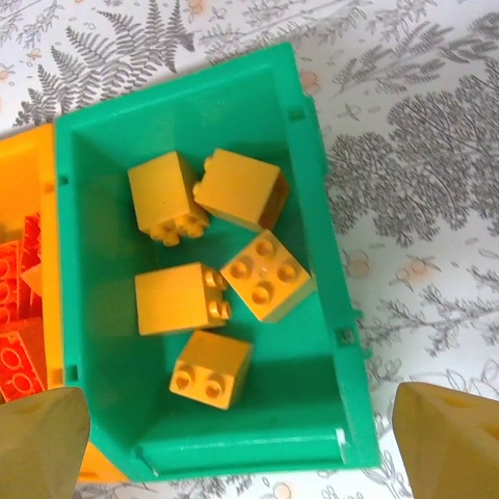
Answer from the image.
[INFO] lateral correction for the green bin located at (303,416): right
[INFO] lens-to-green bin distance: 18.7 centimetres
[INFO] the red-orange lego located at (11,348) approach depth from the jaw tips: 10.9 centimetres
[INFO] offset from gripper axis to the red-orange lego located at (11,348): left: 12.4 centimetres, down: 7.2 centimetres
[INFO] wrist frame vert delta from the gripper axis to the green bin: down: 7.7 centimetres
